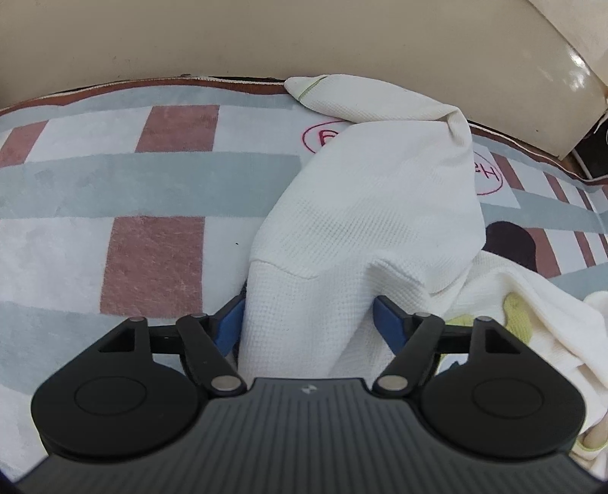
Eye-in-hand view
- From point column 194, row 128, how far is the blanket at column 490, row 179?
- About 33.9 cm.
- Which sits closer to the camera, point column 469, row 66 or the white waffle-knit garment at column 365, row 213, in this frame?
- The white waffle-knit garment at column 365, row 213.
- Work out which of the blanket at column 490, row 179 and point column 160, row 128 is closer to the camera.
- Point column 160, row 128.
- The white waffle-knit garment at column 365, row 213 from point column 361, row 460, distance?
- About 15.5 cm.
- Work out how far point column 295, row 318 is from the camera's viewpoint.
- About 14.5 cm.
